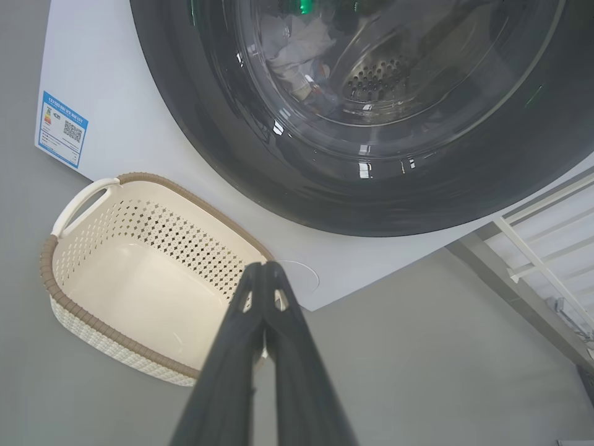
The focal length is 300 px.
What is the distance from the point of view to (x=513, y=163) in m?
0.32

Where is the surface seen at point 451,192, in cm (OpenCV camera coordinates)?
(17.2, -3.3, 35.1)

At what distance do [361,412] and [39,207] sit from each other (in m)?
0.65

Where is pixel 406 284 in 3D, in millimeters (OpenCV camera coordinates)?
(338, 190, 974)

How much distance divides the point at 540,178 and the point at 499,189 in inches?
1.46

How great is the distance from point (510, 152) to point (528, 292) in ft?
4.95

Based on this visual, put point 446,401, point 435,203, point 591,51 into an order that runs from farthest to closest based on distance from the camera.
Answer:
point 446,401 → point 435,203 → point 591,51

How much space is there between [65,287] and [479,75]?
53.9 centimetres

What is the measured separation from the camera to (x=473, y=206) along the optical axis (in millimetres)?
358

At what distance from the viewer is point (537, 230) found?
1383 millimetres

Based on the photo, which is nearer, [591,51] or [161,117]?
[591,51]

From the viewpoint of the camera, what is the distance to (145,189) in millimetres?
413

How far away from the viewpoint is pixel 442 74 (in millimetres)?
323

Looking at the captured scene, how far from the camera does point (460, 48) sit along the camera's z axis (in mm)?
300

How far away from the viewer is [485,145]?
32.3 centimetres

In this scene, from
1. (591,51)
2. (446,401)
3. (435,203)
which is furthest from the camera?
(446,401)

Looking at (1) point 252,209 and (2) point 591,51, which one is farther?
(1) point 252,209

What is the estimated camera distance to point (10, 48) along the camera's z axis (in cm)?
49.4

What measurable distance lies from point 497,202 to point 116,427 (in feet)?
1.66

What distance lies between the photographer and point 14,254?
356 millimetres

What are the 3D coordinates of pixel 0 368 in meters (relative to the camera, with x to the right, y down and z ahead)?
(-0.320, 0.158, 0.294)

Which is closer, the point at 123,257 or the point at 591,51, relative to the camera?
the point at 591,51

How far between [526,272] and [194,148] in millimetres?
1688
